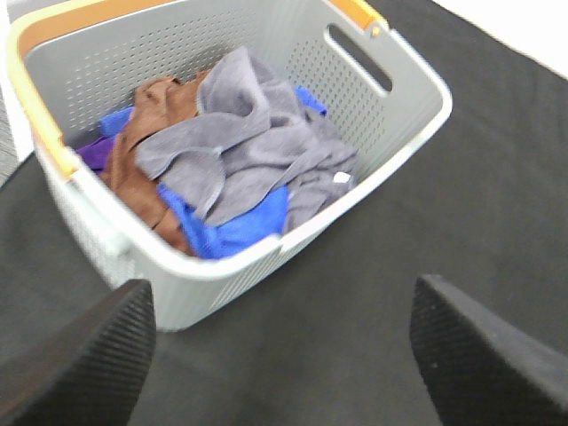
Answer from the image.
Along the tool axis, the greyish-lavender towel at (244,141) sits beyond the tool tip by 35.8 cm.
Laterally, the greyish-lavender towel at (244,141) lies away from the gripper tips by 3.5 cm to the left.
